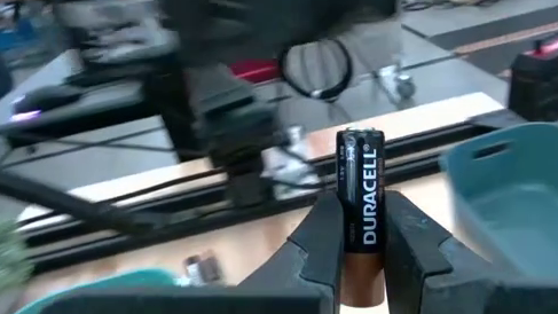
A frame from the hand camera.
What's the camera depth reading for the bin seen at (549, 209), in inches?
~14.6 inches.
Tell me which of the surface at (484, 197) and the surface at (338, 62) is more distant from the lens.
The surface at (338, 62).
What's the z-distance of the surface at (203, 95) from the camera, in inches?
~16.3 inches.
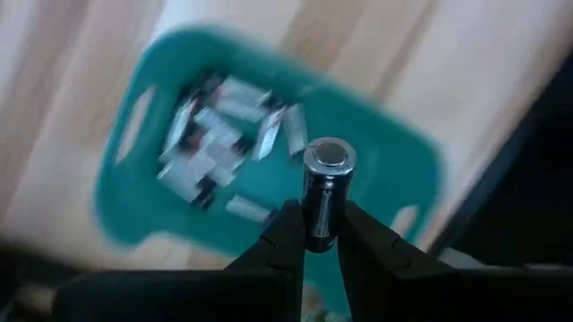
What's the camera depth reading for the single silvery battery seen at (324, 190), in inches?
~3.1 inches.
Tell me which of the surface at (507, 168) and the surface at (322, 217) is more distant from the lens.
The surface at (507, 168).
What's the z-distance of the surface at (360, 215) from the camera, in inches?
~3.4 inches.
